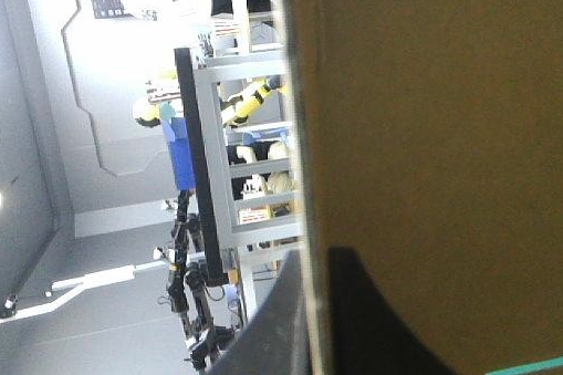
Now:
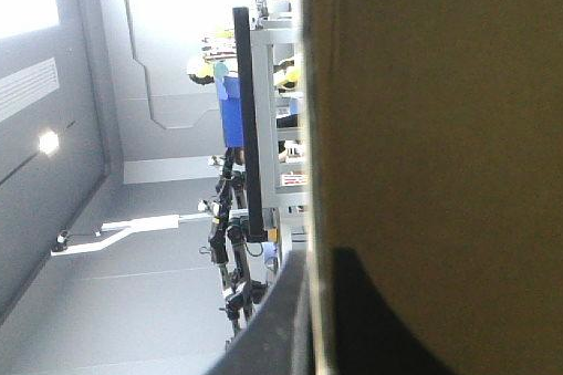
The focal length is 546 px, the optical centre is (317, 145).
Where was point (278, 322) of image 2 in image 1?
on the gripper
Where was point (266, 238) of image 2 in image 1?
[226, 280]
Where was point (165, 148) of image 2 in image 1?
[117, 196]
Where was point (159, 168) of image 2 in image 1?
[111, 218]
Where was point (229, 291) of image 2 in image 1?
[192, 340]
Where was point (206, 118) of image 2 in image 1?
[156, 162]
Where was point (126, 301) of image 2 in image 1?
[85, 361]
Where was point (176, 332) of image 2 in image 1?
out of view
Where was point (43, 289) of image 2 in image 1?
out of view
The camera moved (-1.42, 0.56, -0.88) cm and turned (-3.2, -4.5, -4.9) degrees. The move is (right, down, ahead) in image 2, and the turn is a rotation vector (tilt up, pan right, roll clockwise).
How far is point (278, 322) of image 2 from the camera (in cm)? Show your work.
In image 1: it moves with the camera, so can't triangulate
Estimated depth ≈ 8.6 cm
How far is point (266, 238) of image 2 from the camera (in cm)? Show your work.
In image 1: (226, 280)
Lens distortion: small
Without the rotation = (226, 280) rotated by (3.2, 4.5, 4.9) degrees = (261, 241)
Shift in x = 261 − 266 = -5 px, too small to triangulate
Estimated depth ≈ 178.3 cm
